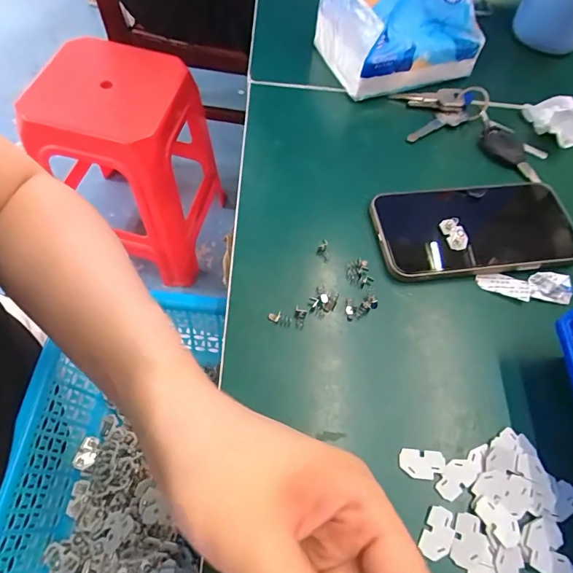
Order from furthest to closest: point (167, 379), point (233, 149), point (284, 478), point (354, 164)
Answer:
point (233, 149)
point (354, 164)
point (167, 379)
point (284, 478)

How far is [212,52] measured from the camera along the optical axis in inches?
35.83

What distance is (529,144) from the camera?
1.257ft

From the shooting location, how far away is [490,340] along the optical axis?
28.9 cm

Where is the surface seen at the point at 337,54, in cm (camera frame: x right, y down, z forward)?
(4.8, -22.1, 39.5)

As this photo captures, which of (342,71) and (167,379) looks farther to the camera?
(342,71)

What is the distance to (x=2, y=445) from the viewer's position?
273 millimetres

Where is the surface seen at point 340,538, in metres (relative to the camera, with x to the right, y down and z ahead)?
(0.019, 0.087, 0.143)

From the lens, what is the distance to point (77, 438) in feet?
1.124

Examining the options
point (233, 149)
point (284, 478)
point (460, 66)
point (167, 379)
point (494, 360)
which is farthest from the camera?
point (233, 149)

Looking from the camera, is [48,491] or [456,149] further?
[456,149]

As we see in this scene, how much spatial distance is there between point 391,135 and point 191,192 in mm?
1015

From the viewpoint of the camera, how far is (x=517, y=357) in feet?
0.936

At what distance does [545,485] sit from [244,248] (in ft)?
0.799

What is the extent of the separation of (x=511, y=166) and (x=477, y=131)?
5.2cm

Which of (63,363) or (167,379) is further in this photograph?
(63,363)

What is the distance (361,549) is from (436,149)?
33.8cm

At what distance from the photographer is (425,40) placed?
1.220 feet

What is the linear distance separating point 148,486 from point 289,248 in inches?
8.68

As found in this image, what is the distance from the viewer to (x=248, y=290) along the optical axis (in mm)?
291

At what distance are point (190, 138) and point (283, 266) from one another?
0.871m

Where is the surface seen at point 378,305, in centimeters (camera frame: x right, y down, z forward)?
(6.5, 1.4, 29.3)

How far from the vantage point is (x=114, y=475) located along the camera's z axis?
333mm
